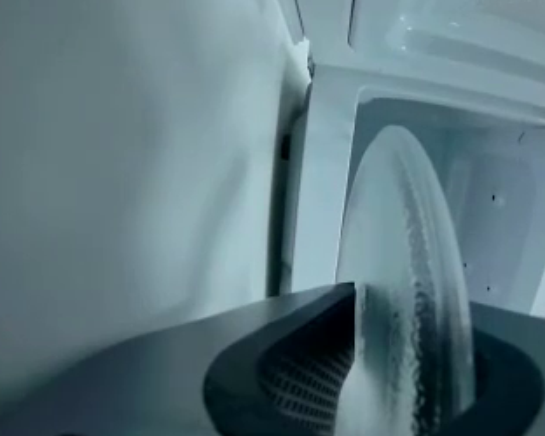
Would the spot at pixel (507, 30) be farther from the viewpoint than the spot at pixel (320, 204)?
No.
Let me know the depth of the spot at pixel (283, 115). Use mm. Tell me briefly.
Roughly 167 mm.
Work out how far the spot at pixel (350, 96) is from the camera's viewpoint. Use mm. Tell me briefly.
It's 133 mm away.
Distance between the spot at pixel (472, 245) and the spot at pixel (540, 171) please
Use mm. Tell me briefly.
Somewhere around 166 mm.
